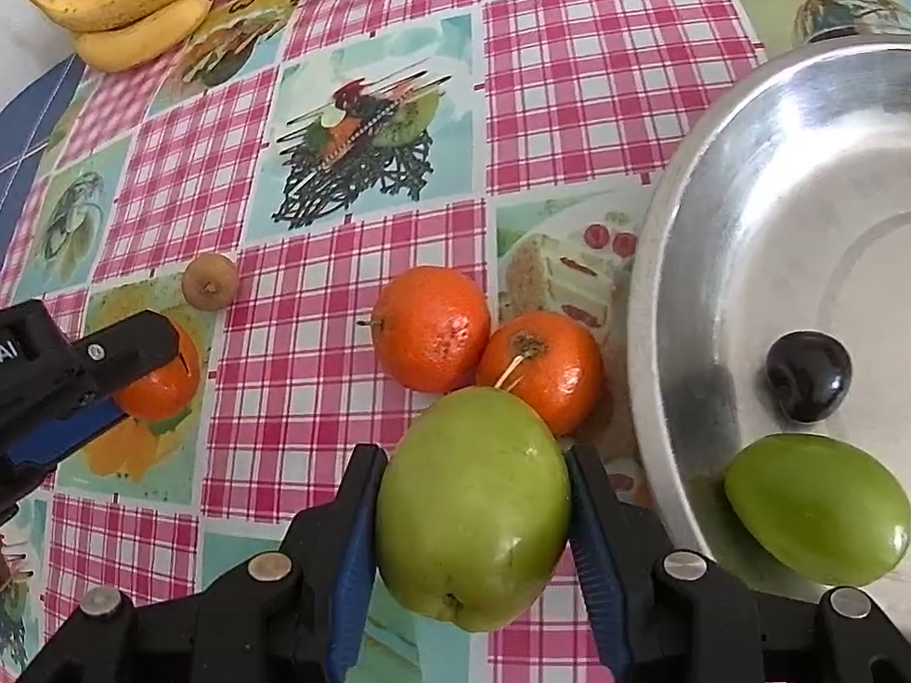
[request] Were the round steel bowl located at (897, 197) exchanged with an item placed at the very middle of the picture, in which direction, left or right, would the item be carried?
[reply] right
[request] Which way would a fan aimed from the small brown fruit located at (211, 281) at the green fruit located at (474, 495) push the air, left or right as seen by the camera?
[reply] right
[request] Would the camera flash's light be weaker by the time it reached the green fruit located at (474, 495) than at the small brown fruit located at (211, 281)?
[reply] no
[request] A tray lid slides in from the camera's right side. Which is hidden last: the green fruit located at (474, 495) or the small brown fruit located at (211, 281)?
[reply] the small brown fruit
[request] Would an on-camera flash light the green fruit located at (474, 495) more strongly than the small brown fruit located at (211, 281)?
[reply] yes
